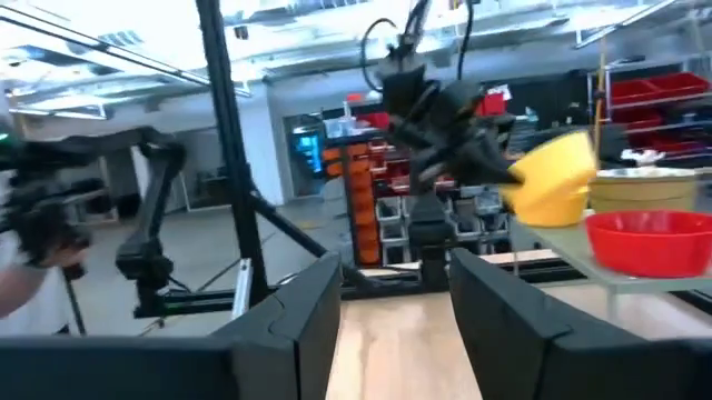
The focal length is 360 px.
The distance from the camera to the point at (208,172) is 485.3 cm.
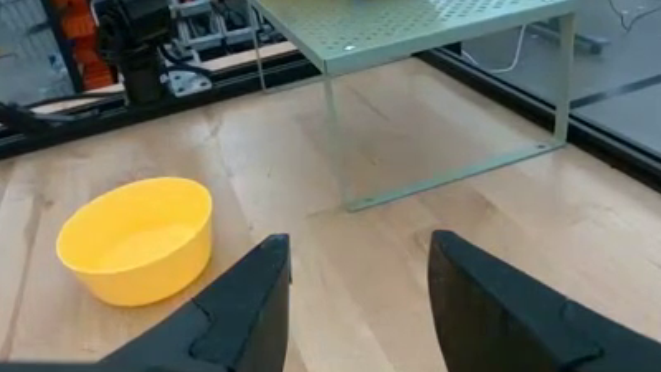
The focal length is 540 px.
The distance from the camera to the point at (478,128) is 55.0 cm.
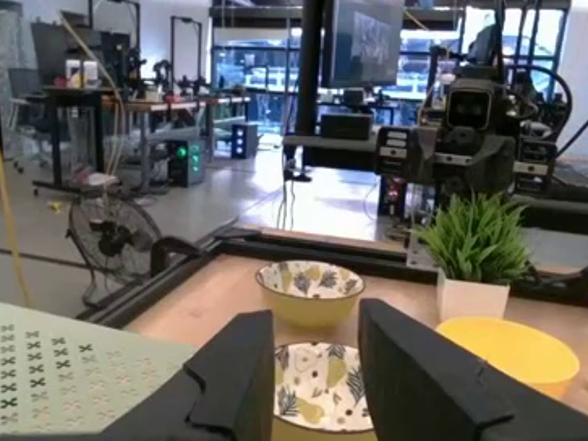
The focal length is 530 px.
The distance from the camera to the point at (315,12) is 108.6 cm.
